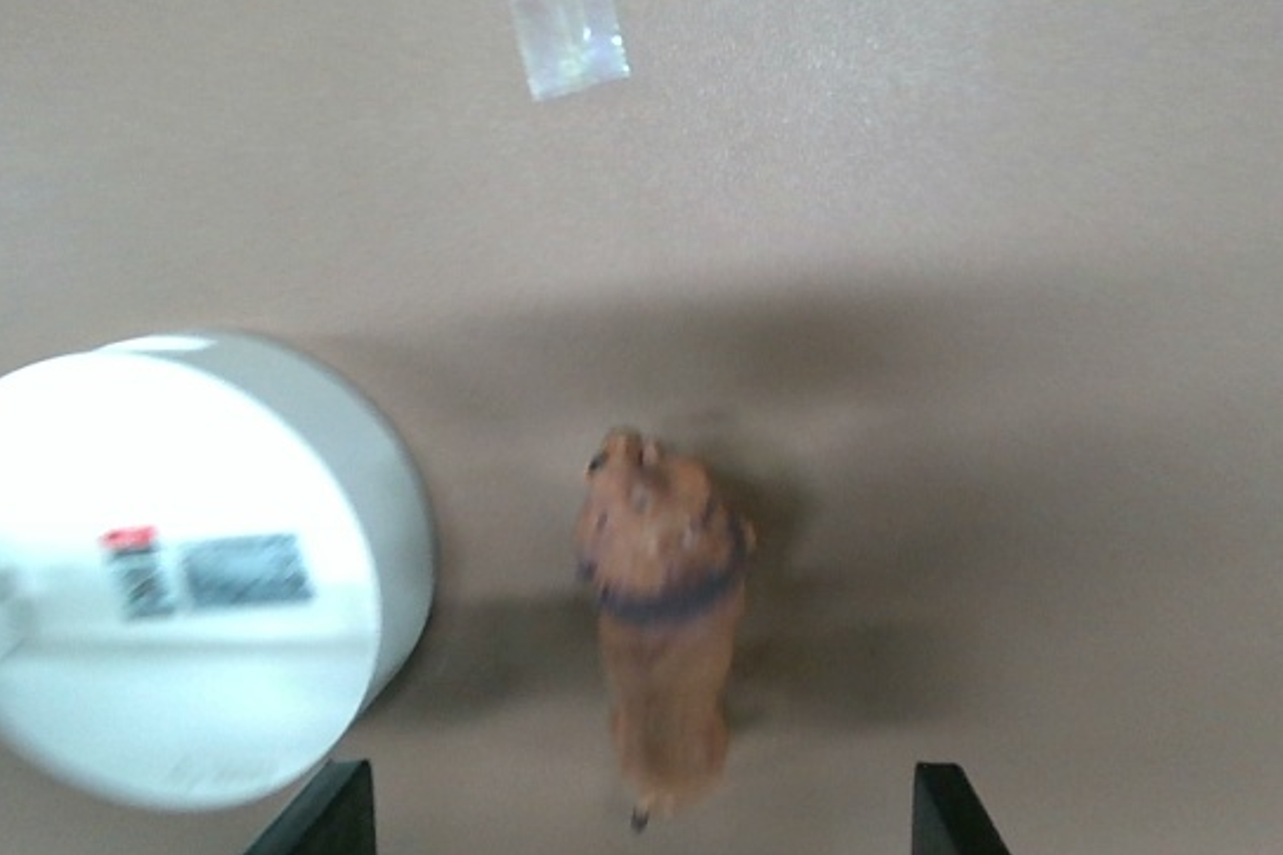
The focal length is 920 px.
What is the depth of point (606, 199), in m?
0.218
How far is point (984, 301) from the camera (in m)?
0.217
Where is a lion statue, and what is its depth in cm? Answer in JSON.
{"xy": [665, 629], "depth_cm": 17.5}
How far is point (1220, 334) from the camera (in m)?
0.215
